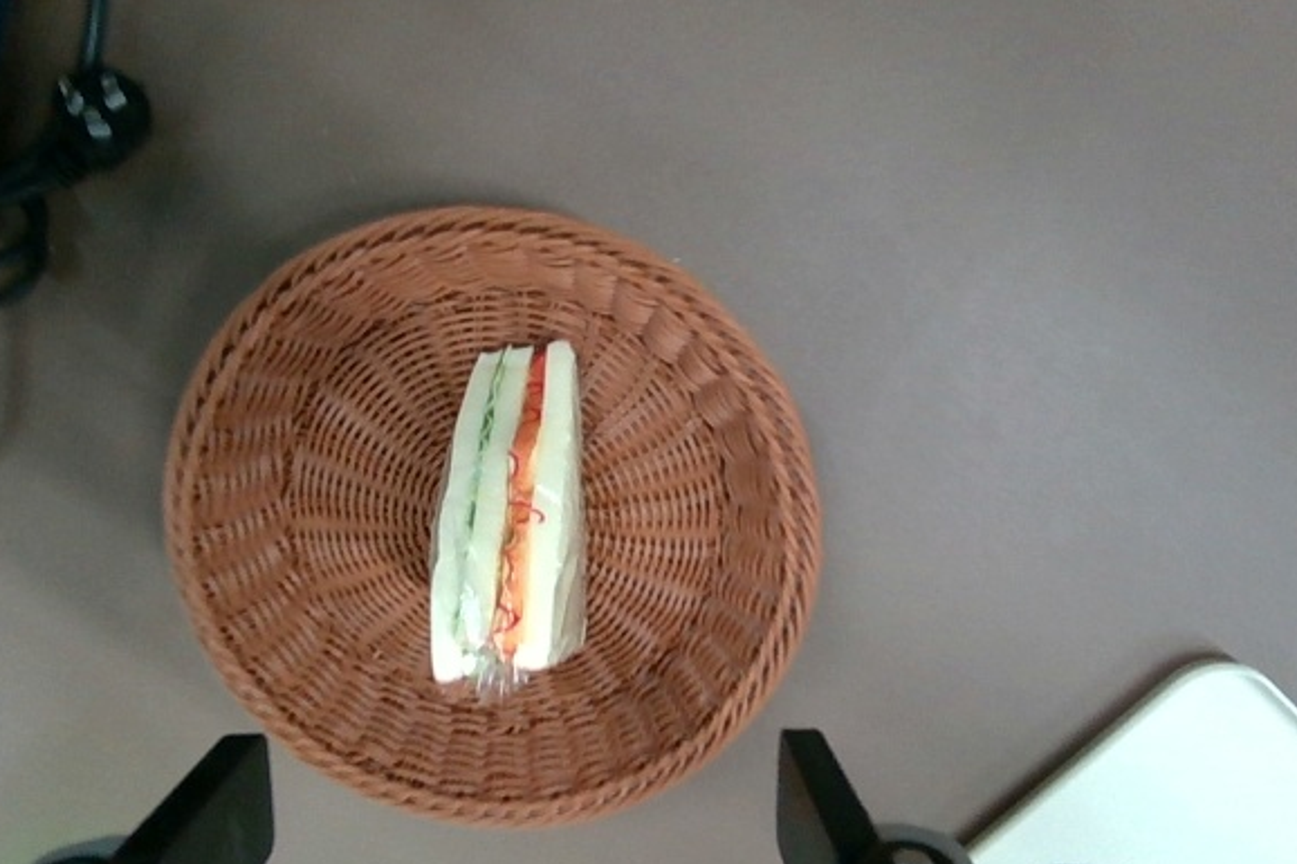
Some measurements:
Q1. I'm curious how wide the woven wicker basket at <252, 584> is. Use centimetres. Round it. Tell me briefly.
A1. My estimate is 29 cm.

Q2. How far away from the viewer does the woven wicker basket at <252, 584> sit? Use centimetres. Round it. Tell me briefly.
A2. Roughly 42 cm.

